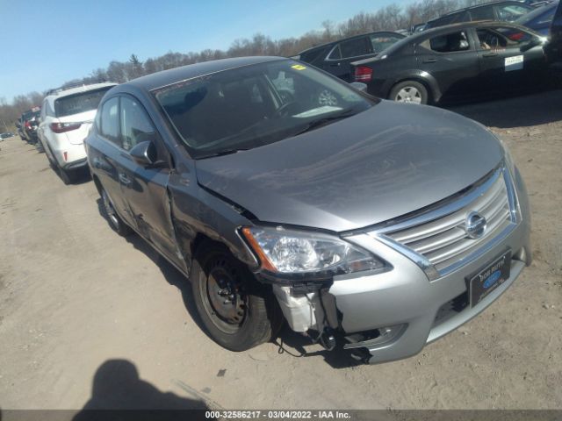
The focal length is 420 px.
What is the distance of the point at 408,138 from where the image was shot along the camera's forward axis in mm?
2482

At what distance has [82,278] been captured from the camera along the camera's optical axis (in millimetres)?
4352

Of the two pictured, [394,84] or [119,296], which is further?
[394,84]

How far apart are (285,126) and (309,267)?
4.21ft

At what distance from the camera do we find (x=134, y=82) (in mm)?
3713

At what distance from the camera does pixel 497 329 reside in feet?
8.17

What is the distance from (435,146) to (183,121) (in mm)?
1689

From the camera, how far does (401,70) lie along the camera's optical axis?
7.10 m

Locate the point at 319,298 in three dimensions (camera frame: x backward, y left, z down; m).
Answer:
(-2.01, -0.18, 0.42)

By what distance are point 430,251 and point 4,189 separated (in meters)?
11.2

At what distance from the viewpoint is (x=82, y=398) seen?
8.98ft

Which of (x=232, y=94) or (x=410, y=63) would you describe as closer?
(x=232, y=94)

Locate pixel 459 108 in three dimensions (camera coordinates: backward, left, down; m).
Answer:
(-7.45, -3.15, -1.80)

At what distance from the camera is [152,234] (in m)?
3.56

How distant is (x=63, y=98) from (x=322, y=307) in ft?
26.9

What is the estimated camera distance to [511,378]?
2.18 meters

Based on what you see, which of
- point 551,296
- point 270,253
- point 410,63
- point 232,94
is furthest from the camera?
point 410,63

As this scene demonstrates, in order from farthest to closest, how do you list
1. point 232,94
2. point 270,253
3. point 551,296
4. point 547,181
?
point 547,181 > point 232,94 > point 551,296 > point 270,253

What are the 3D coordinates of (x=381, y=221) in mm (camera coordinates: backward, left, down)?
(-1924, -457, 50)

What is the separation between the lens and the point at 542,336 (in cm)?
238

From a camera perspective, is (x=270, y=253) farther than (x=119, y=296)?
No

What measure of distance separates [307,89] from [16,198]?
7.88 metres

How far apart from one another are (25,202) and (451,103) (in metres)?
8.10
